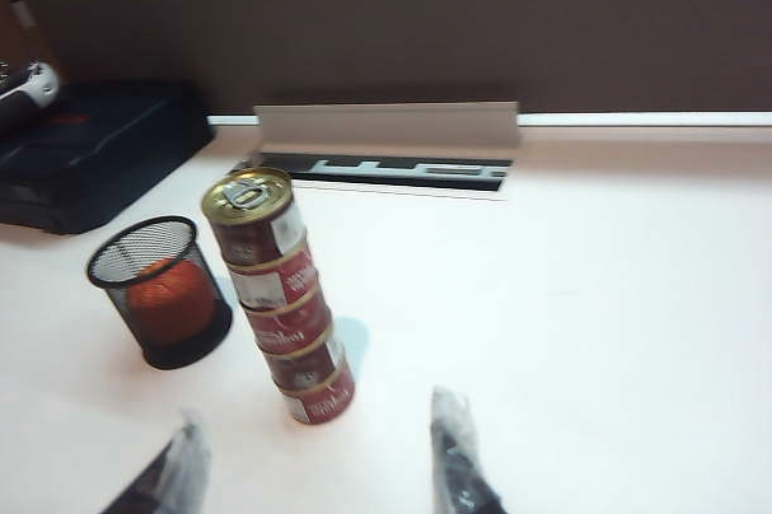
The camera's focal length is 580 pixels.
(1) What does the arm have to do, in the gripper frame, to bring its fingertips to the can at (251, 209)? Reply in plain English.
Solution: You'd move 0.064 meters to the left, 0.091 meters down and 0.215 meters forward.
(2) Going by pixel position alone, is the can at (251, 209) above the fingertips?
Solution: Yes.
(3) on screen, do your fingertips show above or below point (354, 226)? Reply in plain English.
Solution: The fingertips appear below point (354, 226) in the 2D image.
